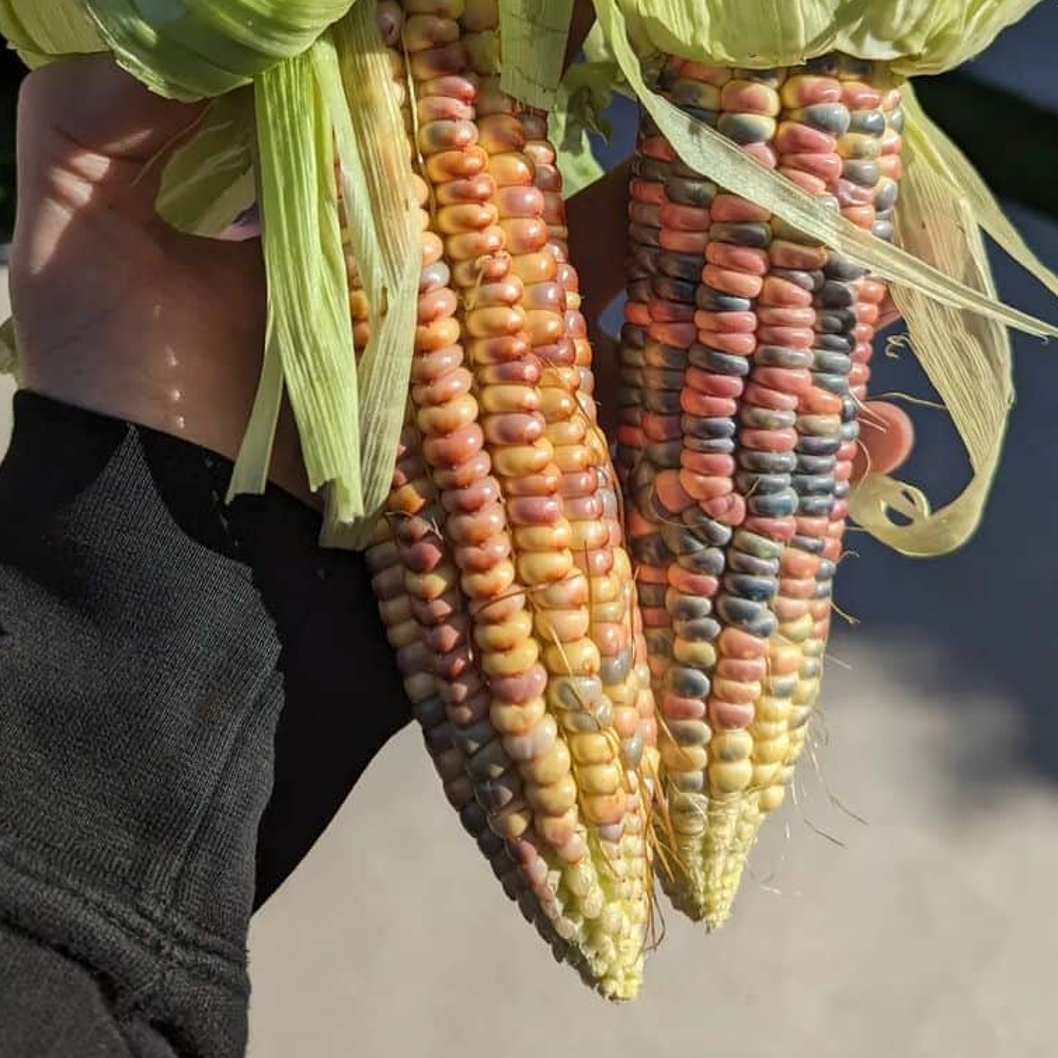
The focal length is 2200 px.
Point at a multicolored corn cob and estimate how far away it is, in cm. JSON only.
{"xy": [511, 493], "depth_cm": 37.0}
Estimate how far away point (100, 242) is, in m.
0.41
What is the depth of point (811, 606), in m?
0.40
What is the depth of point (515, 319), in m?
0.37
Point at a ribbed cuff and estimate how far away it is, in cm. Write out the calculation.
Location: (101, 665)
Opposite edges: (97, 416), (111, 888)
Span in the image = √((111 - 97)² + (888 - 416)²) = 472 px
Real span ≈ 8.3 cm
Depth = focal length · real span / span in the image = 2200 · 8.3 / 472 = 38.7 cm
